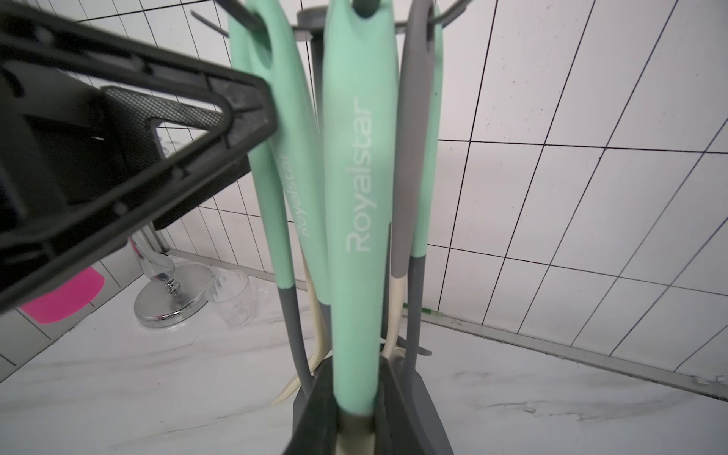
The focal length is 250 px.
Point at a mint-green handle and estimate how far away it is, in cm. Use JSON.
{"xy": [360, 44], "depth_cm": 5.3}
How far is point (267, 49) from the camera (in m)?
0.080
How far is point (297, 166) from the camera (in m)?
0.090
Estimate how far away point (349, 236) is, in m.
0.066
